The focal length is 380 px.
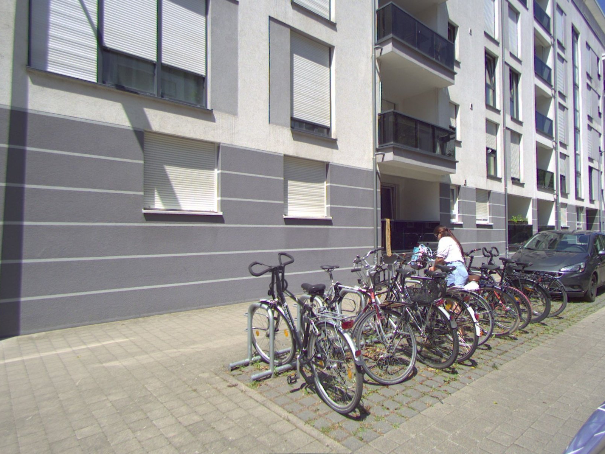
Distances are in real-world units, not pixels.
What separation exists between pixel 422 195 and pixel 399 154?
136 inches

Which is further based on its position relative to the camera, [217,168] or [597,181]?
[597,181]

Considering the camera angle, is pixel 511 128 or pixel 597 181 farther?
pixel 597 181

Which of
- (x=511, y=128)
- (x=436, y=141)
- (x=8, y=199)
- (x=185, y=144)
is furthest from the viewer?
(x=511, y=128)

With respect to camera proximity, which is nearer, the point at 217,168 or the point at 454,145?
the point at 217,168

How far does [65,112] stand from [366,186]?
22.3 ft

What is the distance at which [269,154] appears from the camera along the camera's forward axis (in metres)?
7.96

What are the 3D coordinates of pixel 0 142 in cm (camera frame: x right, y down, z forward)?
(-405, -109, 510)

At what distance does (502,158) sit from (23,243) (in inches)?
649

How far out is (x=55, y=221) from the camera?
5482 mm

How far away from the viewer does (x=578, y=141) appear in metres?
23.7

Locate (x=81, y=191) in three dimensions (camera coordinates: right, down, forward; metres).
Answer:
(-3.32, -0.51, 5.70)

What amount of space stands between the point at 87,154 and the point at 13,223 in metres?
1.36

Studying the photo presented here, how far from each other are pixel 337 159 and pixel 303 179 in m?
1.19

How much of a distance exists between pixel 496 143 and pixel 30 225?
639 inches

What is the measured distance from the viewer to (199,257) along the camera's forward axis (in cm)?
690

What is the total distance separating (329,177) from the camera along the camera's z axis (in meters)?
9.14

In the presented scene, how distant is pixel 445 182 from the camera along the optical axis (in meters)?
12.6

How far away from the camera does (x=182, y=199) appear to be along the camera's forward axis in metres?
6.88

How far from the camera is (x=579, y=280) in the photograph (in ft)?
24.7

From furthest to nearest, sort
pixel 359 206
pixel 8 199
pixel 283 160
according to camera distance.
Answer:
pixel 359 206 > pixel 283 160 > pixel 8 199

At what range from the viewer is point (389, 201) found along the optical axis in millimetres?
13631

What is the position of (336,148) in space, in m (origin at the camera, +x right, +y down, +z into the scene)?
(0.84, -1.88, 9.26)
